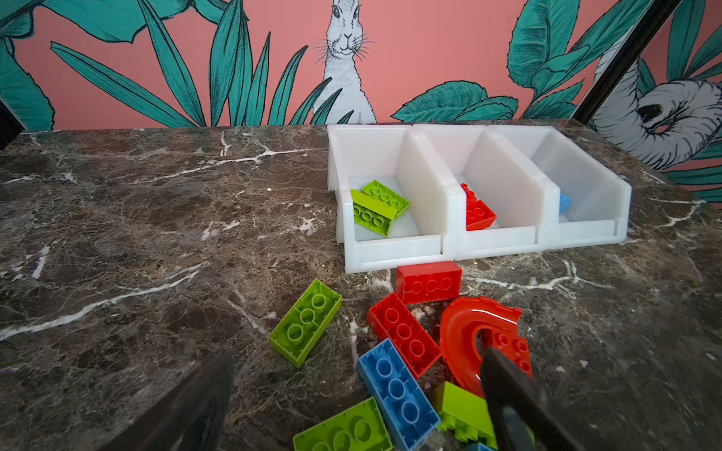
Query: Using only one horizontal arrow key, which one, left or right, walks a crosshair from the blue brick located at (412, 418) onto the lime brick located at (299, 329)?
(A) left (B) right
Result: A
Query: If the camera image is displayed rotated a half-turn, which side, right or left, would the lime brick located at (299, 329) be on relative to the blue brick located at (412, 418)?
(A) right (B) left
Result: A
